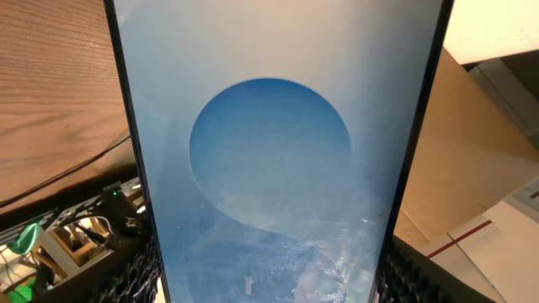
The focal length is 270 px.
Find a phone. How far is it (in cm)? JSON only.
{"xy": [275, 87], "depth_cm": 7.1}
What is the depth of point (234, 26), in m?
0.066
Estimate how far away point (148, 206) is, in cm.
8.3
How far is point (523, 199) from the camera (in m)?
1.514
